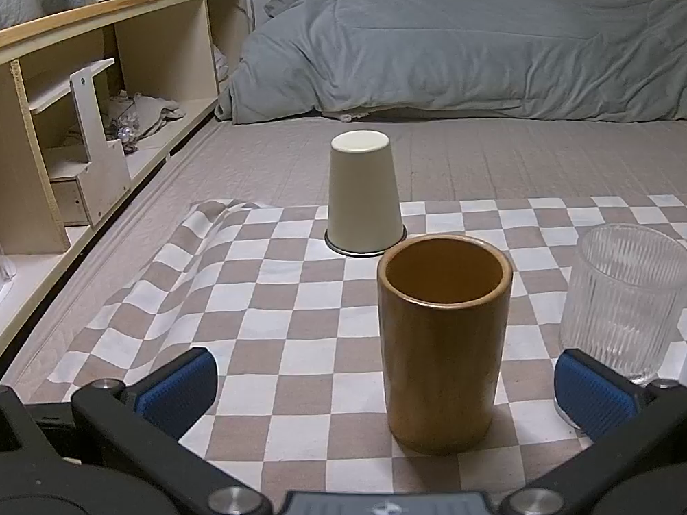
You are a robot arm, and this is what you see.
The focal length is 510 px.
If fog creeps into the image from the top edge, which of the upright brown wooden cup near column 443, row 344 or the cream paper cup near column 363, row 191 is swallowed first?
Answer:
The cream paper cup.
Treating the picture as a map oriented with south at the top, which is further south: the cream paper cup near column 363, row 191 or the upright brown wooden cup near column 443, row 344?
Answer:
The cream paper cup.
